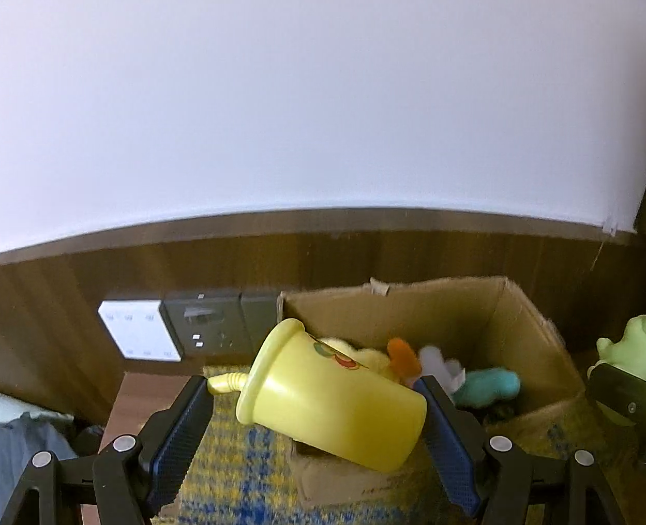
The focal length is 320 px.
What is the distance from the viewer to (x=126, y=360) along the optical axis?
13.42 inches

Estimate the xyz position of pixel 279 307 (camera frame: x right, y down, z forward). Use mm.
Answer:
(-34, 34, 243)

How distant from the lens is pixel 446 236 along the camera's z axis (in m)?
0.25

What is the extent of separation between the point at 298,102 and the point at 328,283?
0.517 ft

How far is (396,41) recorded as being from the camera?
0.21 metres

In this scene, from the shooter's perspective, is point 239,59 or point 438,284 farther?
point 438,284

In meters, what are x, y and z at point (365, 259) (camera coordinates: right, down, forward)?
(0.036, -0.003, 0.265)

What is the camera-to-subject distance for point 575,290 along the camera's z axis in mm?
290

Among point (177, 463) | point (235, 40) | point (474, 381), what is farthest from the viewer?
point (474, 381)

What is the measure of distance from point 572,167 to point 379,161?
22.2 cm

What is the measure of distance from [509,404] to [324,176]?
0.904 feet

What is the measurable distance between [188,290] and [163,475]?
24.3 centimetres

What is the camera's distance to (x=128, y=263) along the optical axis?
260 millimetres

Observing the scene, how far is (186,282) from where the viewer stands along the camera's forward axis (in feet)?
0.90

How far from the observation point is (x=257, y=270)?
270mm

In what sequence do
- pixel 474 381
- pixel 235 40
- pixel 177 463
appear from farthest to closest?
pixel 474 381 > pixel 235 40 > pixel 177 463

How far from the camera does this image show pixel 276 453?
0.886 ft

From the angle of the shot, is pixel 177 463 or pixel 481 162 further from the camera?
pixel 481 162

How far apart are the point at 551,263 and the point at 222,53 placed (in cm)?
36.4

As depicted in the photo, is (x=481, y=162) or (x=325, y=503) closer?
(x=325, y=503)

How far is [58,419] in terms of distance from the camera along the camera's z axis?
43.5 centimetres

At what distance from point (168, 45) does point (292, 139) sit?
5.62 inches

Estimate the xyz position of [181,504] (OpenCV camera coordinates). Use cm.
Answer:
(-13.7, 22.7, 21.7)
